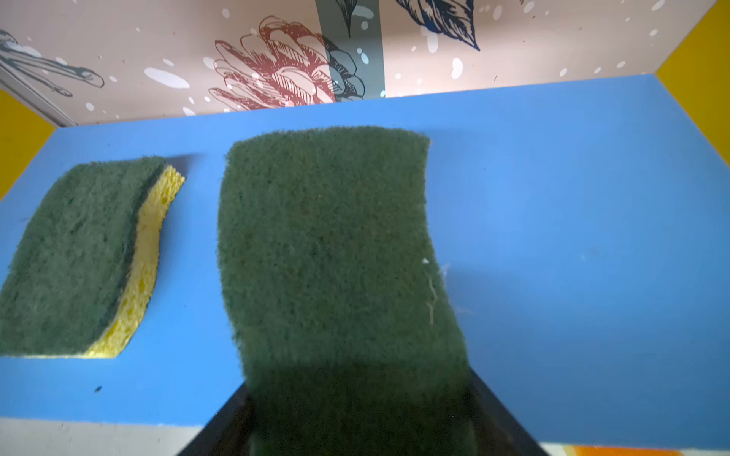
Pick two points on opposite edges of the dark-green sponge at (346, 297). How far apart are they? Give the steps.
Physical size ≈ 6.2 cm
Endpoints: (230, 318), (442, 281)
Size in the image = √((442 − 230)² + (318 − 281)²) = 215 px
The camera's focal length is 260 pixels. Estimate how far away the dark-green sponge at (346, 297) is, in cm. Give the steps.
Depth = focal length × physical size ÷ size in the image = 260 × 6.2 ÷ 215 = 7.5 cm
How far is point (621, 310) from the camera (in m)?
0.117
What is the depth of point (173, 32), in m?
0.376
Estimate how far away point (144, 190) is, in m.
0.156
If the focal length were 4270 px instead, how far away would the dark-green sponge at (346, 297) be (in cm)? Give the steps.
Depth = focal length × physical size ÷ size in the image = 4270 × 6.2 ÷ 215 = 123.1 cm
